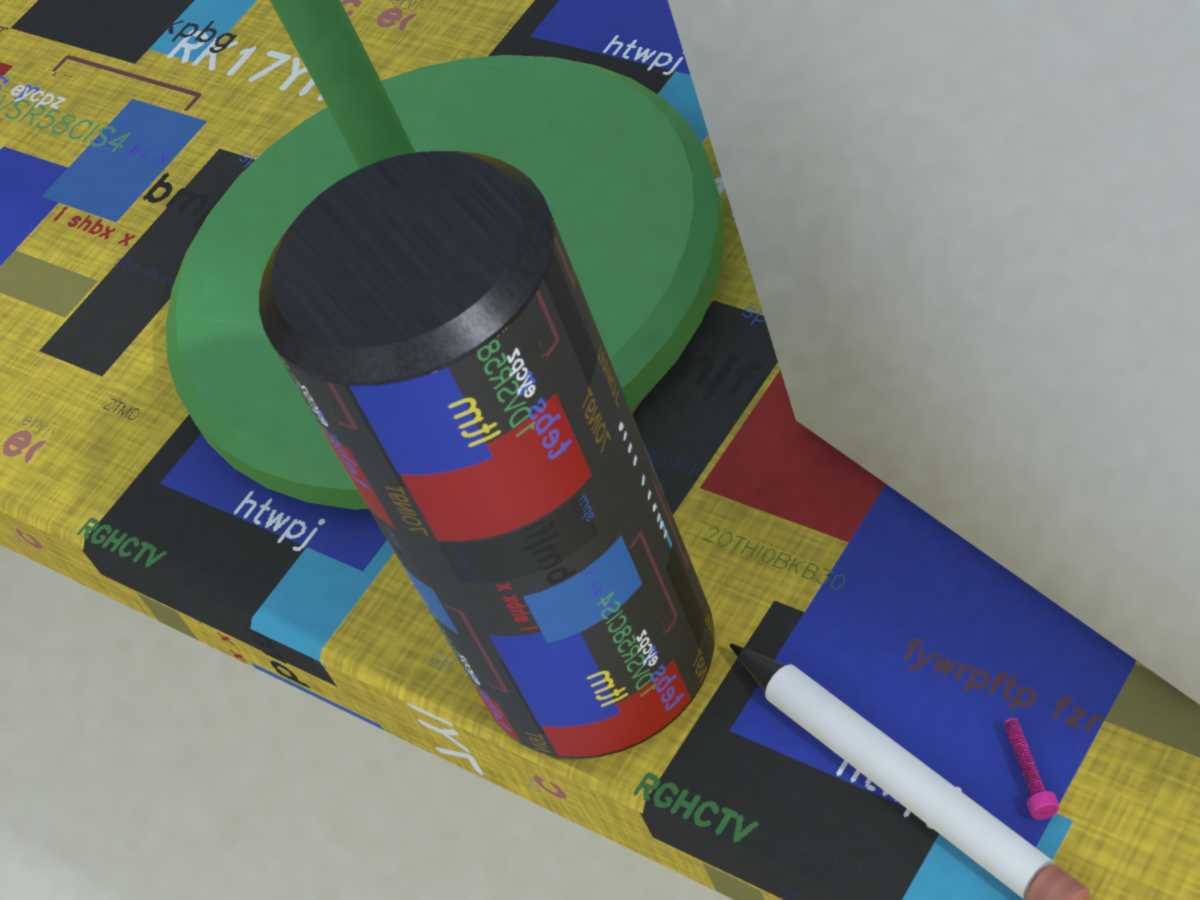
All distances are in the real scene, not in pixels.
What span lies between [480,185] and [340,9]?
0.125 meters

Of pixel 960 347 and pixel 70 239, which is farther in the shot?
pixel 70 239

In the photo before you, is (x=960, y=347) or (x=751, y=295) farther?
(x=751, y=295)

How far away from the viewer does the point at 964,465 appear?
0.413 meters

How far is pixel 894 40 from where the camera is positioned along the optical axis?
323 millimetres

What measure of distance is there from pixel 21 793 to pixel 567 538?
45.47 inches

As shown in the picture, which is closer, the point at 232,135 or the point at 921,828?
the point at 921,828

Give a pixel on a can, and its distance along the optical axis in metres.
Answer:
(493, 444), 0.350 metres

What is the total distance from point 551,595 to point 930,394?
0.085 meters

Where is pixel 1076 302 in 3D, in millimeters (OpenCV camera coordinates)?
(77, -24, 333)

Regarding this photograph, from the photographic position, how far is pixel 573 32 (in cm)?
58.3

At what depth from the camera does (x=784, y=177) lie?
1.274ft

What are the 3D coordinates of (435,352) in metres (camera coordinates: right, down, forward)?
(-0.027, -0.016, 0.333)

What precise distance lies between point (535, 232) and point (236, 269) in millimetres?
206

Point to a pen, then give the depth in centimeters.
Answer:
[912, 783], 40.1 centimeters

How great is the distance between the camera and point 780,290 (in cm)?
42.7

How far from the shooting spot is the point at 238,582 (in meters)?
0.490

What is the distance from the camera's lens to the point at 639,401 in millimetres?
485

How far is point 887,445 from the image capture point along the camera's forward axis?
0.438 metres
